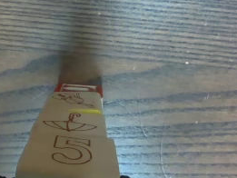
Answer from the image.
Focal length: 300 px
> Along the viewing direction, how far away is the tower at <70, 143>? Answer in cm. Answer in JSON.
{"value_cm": 10.5}
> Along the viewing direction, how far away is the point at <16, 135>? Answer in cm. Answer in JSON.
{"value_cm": 20.4}
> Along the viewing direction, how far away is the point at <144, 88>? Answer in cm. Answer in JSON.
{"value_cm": 20.2}
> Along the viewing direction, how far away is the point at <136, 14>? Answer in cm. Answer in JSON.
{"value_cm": 18.9}
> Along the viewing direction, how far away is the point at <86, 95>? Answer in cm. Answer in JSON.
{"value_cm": 16.6}
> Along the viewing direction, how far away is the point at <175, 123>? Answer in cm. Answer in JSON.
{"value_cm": 21.0}
